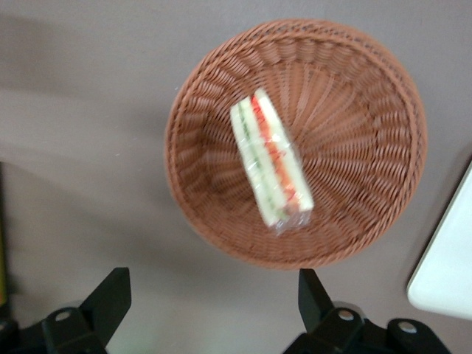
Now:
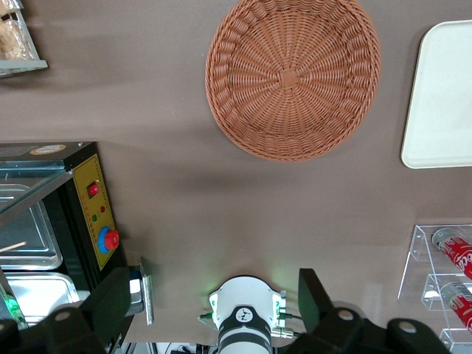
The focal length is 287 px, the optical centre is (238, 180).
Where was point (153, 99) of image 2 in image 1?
[94, 129]
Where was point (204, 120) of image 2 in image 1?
[158, 177]
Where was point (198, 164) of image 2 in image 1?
[138, 229]
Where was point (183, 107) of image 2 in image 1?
[133, 150]
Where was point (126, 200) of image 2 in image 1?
[28, 247]
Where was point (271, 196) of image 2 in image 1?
[227, 292]
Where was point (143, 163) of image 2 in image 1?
[62, 207]
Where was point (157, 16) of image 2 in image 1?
[123, 18]
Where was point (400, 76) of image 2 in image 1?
[435, 191]
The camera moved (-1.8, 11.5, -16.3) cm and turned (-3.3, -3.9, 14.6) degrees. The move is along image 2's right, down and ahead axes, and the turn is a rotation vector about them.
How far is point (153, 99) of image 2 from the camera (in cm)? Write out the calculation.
Match in image 1: (94, 129)
Lens distortion: small
Without the rotation = (94, 129) rotated by (3.3, 3.9, -14.6) degrees = (107, 149)
Parallax in y = 149 - 99 = 50 px
Pixels from centre = 149 - 180 = -31 px
Depth = (focal length * move down - pixels from centre * move ahead) / parallax = (287 * 11.5 - (-31) * (-16.3)) / 50 = (3300.5 - 505.3) / 50 = 2795.2 / 50 = 55.9 cm
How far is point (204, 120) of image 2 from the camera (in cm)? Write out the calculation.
Match in image 1: (158, 177)
Lens distortion: small
Without the rotation = (158, 177) rotated by (3.3, 3.9, -14.6) degrees = (178, 178)
Parallax in y = 178 - 120 = 58 px
Pixels from centre = 178 - 180 = -2 px
Depth = (focal length * move down - pixels from centre * move ahead) / parallax = (287 * 11.5 - (-2) * (-16.3)) / 58 = (3300.5 - 32.6) / 58 = 3267.9 / 58 = 56.3 cm
